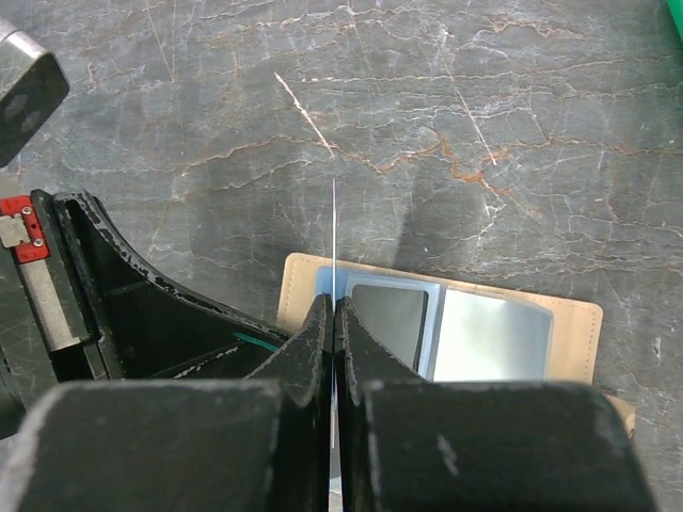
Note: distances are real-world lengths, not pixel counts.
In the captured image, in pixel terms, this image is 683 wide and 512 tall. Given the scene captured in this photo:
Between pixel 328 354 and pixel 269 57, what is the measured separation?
0.226 m

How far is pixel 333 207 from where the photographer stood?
0.795ft

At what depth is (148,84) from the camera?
286 mm

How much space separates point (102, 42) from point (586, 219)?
0.338 meters

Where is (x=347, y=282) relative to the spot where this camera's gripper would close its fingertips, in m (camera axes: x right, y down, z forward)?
(0.006, -0.004, 0.084)

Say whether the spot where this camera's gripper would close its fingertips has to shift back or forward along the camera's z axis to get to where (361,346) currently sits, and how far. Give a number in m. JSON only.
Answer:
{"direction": "back", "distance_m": 0.050}

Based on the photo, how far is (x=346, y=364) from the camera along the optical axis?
8.8cm

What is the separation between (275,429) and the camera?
3.6 cm

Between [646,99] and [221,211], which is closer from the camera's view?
[646,99]

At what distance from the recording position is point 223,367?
0.176 meters

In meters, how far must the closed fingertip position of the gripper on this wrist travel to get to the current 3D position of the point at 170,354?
0.070

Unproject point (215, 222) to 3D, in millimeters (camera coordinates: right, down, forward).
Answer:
(-79, -22, 263)

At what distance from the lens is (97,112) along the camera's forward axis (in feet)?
0.974

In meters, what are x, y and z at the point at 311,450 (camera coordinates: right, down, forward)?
(-0.004, 0.024, 0.052)

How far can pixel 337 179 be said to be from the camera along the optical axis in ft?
0.796

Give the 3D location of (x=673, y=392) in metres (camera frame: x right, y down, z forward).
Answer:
(0.154, 0.062, 0.190)

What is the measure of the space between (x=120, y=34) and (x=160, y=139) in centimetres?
8.9

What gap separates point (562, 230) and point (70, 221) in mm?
213

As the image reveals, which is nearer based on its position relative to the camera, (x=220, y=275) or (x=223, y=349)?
(x=223, y=349)

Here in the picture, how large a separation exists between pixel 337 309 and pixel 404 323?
0.320 ft

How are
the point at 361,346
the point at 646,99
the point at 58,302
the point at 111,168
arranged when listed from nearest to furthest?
the point at 361,346
the point at 58,302
the point at 646,99
the point at 111,168

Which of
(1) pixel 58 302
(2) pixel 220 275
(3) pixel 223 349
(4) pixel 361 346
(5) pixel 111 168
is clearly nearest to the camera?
(4) pixel 361 346

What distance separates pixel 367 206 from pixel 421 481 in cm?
21.2

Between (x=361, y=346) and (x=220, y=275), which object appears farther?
(x=220, y=275)

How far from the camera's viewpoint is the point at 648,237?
0.197 m

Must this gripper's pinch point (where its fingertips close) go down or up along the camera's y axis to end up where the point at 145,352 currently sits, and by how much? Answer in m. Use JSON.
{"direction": "down", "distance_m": 0.019}

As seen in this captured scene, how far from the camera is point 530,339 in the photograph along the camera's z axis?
20.6 cm
